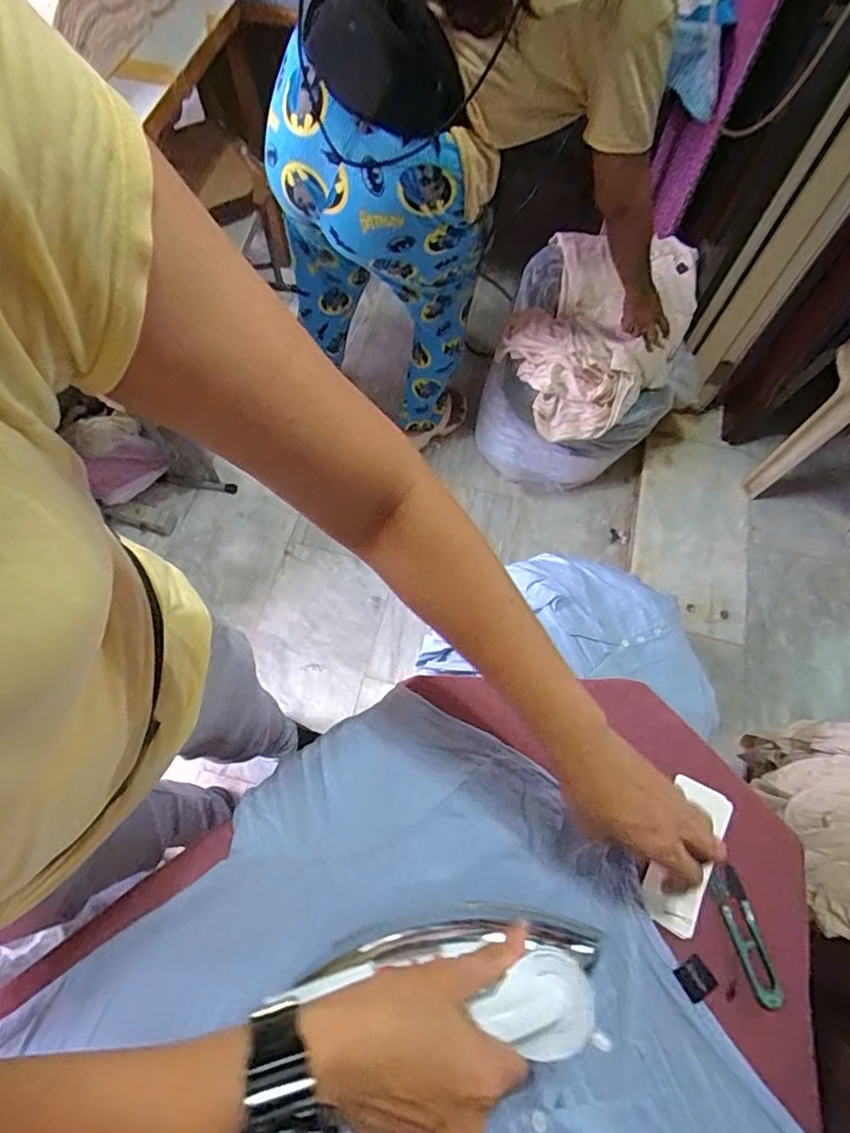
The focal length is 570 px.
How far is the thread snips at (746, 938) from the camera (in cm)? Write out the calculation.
Edge pixels: (718, 867), (776, 1011)
True span ≈ 12.4 cm
Span in pixels = sqrt((776 - 718)^2 + (1011 - 867)^2) = 155 px
Distance from the camera = focal length * true span / span in pixels = 570 * 12.4 / 155 = 45.6 cm
